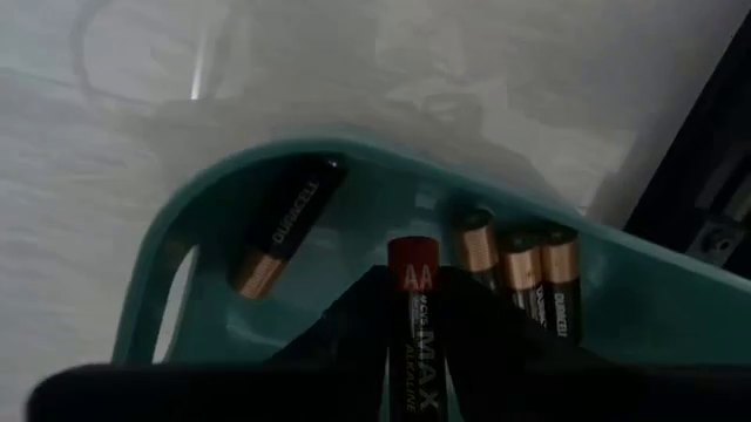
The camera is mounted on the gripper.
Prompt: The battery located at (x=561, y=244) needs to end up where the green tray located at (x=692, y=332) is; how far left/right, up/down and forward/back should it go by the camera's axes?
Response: 3.6 cm right, 2.6 cm down and 1.0 cm back

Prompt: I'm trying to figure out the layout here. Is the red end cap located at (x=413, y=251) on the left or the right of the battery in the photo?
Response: left

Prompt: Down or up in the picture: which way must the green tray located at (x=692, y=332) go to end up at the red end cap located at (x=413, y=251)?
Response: up

